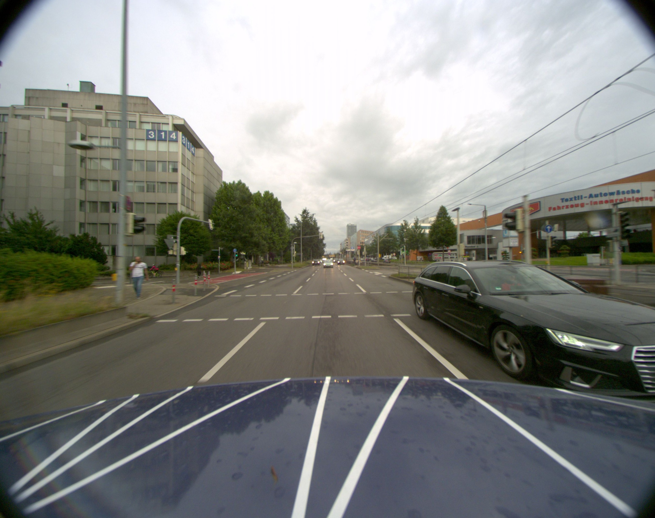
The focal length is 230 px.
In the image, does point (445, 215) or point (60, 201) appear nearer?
point (60, 201)

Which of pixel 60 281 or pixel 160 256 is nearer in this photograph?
pixel 60 281

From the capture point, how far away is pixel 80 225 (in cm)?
3374

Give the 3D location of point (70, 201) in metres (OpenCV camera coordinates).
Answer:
(-37.81, -8.82, 33.64)

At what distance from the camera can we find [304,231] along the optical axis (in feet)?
184

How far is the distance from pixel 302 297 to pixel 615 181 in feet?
267

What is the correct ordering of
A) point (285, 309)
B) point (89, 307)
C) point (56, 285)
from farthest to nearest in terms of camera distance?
point (56, 285), point (285, 309), point (89, 307)

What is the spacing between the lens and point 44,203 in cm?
3295

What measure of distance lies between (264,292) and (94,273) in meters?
11.4

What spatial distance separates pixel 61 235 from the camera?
30.4 metres

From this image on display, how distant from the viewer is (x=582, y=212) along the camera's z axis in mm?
52977

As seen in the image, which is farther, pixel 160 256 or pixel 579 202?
pixel 579 202

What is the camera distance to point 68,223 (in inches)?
1324

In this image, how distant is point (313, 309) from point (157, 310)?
17.6ft

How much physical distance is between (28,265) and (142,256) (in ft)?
98.9

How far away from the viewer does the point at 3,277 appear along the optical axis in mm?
8761

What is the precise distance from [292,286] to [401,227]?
2794 inches

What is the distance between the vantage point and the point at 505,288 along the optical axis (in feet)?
15.7

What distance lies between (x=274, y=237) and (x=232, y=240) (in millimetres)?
8196

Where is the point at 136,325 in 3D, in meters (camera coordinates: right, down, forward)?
(-5.11, 1.68, 6.12)

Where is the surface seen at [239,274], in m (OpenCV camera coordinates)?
(-11.57, 1.68, 29.79)

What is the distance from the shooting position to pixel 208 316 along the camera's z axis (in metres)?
7.31

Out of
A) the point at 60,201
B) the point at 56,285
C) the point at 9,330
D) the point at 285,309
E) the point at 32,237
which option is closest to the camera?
the point at 9,330
